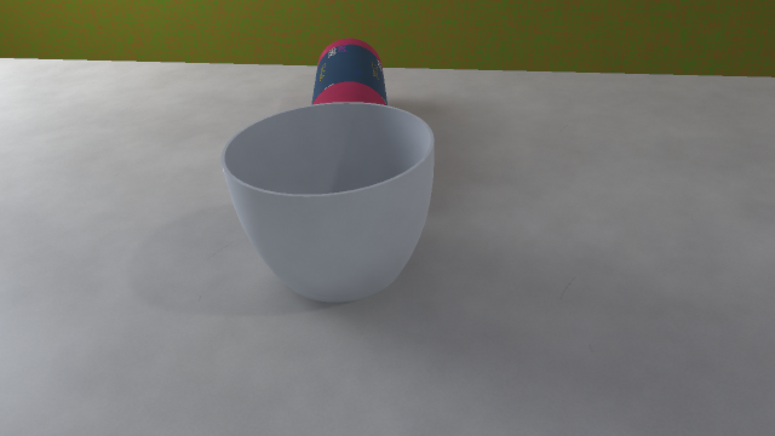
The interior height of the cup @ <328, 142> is 5.8 centimetres.
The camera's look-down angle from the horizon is 33°.
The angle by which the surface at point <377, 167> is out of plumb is 12°.
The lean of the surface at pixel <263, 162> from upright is 6°.
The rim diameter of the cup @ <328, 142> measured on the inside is 8.3 centimetres.
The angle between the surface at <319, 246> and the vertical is 7°.
